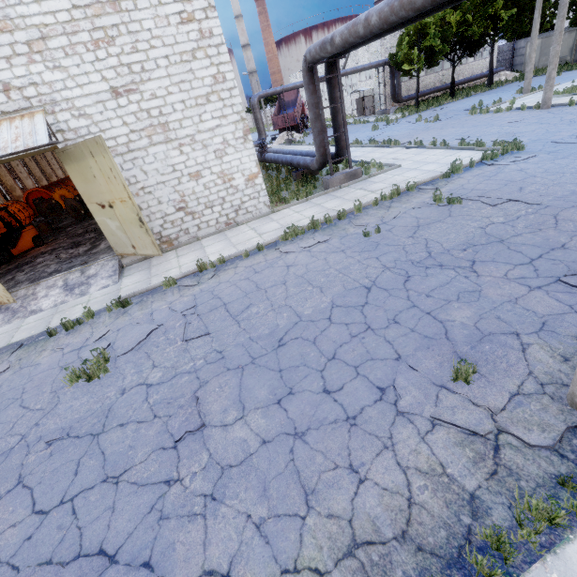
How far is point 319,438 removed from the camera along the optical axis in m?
3.98

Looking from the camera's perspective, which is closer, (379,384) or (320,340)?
(379,384)

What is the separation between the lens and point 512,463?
127 inches

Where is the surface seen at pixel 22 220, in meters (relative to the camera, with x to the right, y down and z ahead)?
(-19.32, -4.99, 22.14)

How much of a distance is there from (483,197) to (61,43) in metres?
13.4

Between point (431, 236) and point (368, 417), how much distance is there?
559 centimetres

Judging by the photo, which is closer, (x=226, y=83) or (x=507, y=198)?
(x=507, y=198)

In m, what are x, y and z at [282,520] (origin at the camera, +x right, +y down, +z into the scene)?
(-0.06, 2.55, 3.31)

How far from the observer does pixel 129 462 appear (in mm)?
4394

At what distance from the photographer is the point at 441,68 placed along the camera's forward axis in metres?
37.5

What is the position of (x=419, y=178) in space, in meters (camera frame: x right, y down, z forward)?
(5.38, -4.49, 12.19)

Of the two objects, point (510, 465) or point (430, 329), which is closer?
point (510, 465)

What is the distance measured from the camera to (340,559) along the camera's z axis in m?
2.91

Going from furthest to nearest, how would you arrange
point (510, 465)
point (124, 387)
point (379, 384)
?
point (124, 387), point (379, 384), point (510, 465)

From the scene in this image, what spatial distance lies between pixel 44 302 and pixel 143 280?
3481 millimetres

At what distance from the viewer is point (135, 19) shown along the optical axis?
30.5 feet

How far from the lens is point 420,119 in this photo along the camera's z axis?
2474 centimetres

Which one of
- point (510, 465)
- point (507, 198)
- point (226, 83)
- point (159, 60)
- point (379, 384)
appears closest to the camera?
point (510, 465)

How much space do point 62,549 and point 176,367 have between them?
2.83 metres

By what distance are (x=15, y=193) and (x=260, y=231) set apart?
111ft

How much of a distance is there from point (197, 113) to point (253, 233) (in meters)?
4.70

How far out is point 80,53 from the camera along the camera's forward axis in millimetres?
9159

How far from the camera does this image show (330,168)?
1346cm
